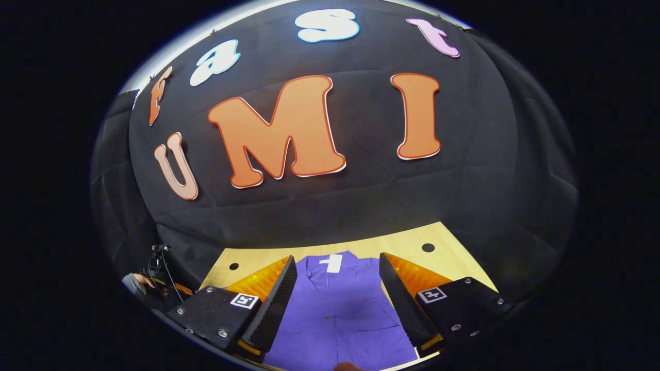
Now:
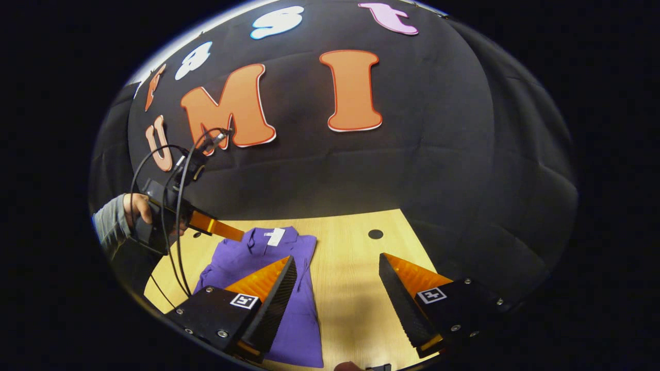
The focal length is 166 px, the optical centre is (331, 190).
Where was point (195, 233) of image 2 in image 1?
[230, 264]
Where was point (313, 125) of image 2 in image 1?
[381, 153]
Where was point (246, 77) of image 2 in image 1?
[308, 91]
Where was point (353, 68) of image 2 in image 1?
[420, 95]
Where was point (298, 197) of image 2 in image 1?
[355, 222]
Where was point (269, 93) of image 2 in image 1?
[338, 114]
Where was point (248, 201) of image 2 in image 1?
[298, 229]
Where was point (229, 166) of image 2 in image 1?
[280, 197]
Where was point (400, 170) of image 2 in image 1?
[447, 189]
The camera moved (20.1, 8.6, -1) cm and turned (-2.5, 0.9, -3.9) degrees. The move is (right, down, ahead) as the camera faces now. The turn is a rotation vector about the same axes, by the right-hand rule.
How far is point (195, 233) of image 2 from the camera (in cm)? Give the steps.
Same point in image 1: (230, 264)
Lens distortion: too large to triangulate
Depth by eye ≈ 63.7 cm
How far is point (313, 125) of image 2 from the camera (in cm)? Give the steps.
Same point in image 1: (381, 153)
Lens distortion: too large to triangulate
Depth by eye ≈ 45.3 cm
